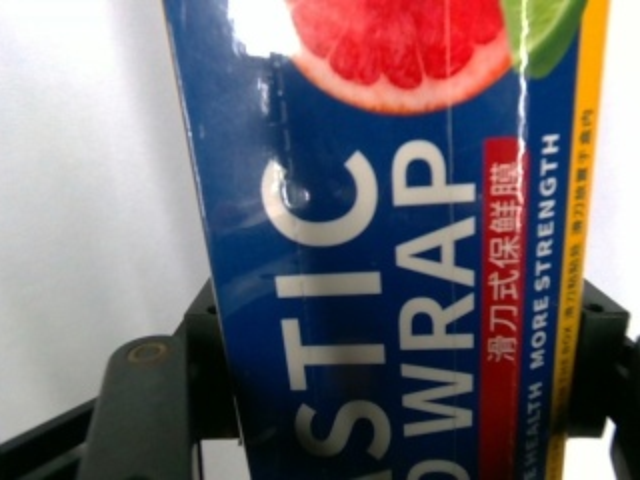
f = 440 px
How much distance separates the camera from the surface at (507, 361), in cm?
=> 6.6 cm.
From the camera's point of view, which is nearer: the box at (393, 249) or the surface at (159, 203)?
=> The box at (393, 249).
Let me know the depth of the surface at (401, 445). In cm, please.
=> 7.1 cm.
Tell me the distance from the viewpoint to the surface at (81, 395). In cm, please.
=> 15.0 cm.
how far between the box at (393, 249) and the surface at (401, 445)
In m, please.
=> 0.034 m.
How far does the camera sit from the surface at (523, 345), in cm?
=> 6.5 cm.
